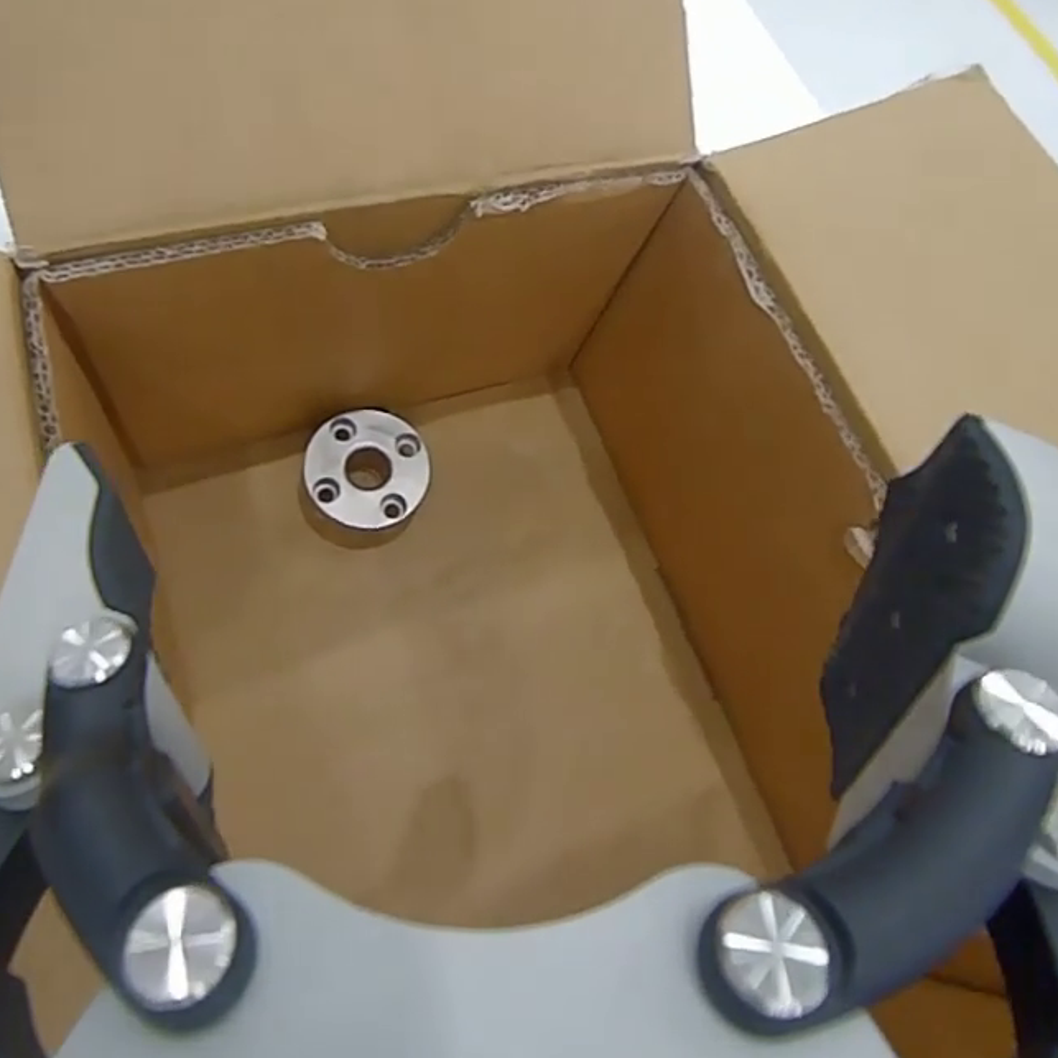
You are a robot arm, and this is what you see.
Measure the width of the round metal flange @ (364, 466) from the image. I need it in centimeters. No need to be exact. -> 6 cm.
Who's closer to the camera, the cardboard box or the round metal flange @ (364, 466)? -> The cardboard box.
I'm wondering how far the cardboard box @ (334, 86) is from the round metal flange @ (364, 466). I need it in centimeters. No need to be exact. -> 18 cm.
